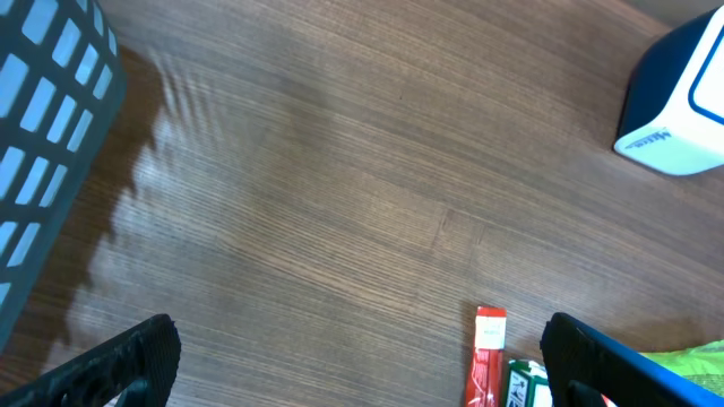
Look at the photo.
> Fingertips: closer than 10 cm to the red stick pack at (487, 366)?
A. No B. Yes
A. No
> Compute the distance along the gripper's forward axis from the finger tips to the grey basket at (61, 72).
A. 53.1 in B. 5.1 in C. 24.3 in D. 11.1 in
B. 5.1 in
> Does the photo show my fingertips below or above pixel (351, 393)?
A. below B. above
B. above
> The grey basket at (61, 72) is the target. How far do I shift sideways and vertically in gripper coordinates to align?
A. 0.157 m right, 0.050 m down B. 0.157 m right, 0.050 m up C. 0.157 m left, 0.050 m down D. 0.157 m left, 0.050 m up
D. 0.157 m left, 0.050 m up
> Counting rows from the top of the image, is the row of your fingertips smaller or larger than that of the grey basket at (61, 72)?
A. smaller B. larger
B. larger
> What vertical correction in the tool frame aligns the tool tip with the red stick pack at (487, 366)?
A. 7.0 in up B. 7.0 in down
B. 7.0 in down
